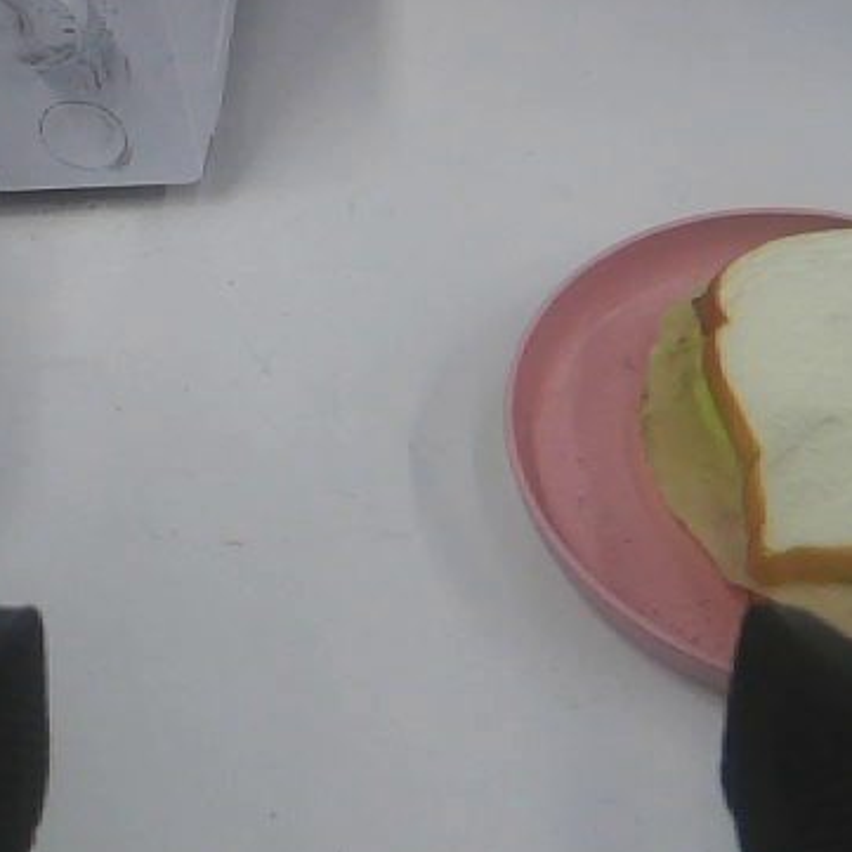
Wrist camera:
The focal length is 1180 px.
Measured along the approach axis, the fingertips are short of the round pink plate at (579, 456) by 29 cm.
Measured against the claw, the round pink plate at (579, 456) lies right.
